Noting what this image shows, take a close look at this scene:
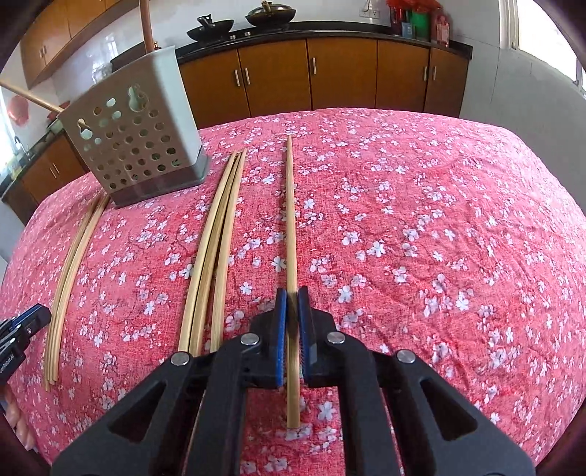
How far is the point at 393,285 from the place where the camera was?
12.3 cm

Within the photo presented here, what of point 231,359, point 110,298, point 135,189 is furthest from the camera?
point 135,189

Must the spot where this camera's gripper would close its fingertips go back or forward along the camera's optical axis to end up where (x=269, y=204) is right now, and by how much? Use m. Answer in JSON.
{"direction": "forward", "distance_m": 0.048}

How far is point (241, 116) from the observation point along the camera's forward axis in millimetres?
1195

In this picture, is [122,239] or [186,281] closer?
[186,281]

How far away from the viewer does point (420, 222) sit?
0.150 meters

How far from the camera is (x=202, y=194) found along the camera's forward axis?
0.639 feet

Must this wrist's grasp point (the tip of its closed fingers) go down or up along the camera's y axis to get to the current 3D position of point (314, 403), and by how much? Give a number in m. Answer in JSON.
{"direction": "down", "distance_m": 0.045}

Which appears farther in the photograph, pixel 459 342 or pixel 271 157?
pixel 271 157

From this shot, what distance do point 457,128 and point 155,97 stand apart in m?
0.409

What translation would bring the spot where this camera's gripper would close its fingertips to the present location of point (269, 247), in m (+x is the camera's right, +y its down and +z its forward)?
(-0.016, -0.030, 0.021)

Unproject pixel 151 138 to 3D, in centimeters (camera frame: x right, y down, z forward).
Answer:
(-12.6, -8.9, 15.9)

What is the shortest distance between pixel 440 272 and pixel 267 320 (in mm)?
111

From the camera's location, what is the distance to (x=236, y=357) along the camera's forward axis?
0.211 ft

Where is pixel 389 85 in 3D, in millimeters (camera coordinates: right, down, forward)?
(591, -933, 1060)

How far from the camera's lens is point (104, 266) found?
0.153m

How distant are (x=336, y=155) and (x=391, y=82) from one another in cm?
132.3

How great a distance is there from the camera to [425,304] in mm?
112

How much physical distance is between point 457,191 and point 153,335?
274mm

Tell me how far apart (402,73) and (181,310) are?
1.540 meters

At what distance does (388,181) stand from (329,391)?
0.169m

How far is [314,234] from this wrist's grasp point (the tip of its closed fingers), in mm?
48

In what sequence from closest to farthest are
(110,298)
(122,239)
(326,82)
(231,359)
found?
(231,359), (110,298), (122,239), (326,82)

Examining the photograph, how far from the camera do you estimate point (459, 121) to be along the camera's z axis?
292 millimetres

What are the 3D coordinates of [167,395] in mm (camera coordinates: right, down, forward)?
(-35, 45, 45)

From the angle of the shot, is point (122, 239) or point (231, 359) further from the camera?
point (122, 239)

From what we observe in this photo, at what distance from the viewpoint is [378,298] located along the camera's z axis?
0.392 feet
